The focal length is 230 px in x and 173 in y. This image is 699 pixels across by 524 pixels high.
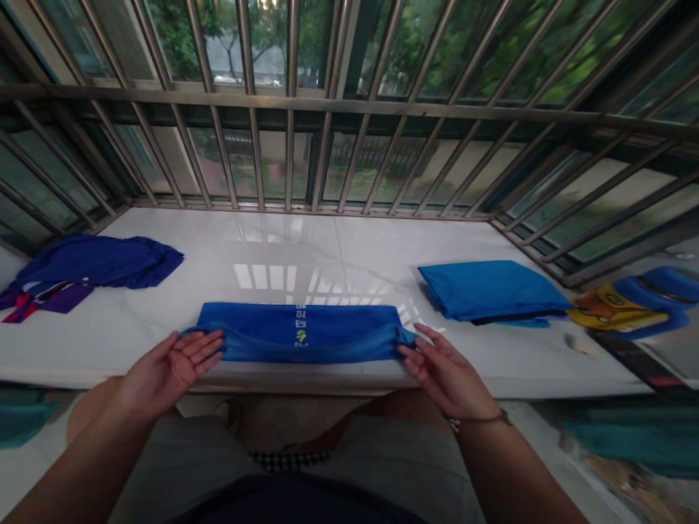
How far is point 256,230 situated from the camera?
912 mm

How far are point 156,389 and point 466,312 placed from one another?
0.60 m

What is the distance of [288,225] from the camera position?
0.92 metres

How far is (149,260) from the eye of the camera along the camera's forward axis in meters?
0.49

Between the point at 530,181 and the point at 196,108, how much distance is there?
1121 millimetres

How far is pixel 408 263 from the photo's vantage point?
1.14 meters

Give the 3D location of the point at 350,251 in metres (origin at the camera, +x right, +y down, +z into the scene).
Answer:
(-0.006, -0.067, 1.050)

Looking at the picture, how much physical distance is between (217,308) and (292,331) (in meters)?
0.18

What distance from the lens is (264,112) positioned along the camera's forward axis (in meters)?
0.56

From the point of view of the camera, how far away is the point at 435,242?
1.07 m

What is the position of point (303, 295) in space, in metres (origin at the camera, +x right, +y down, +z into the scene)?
(-0.418, 0.388, 1.988)

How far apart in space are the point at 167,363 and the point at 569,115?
1113 millimetres

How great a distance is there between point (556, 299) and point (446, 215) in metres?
0.54

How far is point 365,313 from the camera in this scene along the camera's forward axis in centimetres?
53.7

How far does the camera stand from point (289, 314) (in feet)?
1.66

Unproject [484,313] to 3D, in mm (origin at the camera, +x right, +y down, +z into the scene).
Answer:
(279, 145, 570)

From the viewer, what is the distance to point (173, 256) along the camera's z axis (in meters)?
0.55
